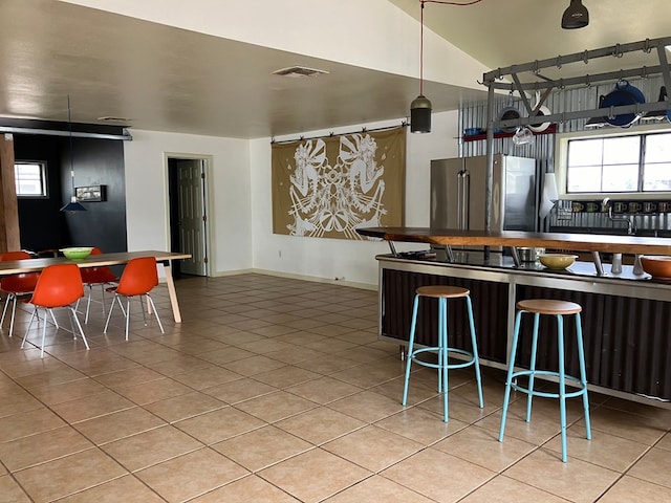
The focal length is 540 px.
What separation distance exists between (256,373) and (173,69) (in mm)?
2724

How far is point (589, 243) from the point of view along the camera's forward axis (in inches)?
123

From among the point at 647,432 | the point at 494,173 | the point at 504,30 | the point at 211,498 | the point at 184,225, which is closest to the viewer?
the point at 211,498

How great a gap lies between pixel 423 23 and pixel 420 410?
3445mm

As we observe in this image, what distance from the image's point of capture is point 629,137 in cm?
561

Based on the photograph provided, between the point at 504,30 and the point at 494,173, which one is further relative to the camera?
the point at 494,173

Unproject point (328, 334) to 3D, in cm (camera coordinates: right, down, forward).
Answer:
(-7, 84, 540)

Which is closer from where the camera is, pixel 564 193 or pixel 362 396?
pixel 362 396

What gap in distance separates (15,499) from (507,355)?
9.70ft

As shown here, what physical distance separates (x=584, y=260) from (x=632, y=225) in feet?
2.35

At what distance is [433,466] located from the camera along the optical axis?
8.86 ft

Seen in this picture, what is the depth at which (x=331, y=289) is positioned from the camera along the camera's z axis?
818cm

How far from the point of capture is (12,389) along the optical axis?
12.8 ft

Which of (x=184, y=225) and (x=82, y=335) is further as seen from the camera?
(x=184, y=225)

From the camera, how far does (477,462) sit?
274 cm

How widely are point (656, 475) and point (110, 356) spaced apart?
162 inches

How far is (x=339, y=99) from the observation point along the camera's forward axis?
19.8 feet

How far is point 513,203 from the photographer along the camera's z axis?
5945mm

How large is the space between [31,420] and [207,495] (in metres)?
1.56

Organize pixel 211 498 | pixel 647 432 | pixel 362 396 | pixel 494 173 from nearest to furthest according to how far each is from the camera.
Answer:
pixel 211 498
pixel 647 432
pixel 362 396
pixel 494 173

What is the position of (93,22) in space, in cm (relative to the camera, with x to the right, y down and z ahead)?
(-157, -149, 348)

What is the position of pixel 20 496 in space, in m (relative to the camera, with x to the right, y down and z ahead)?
(-1.44, 1.12, 2.46)

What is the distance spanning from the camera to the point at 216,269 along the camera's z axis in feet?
31.9
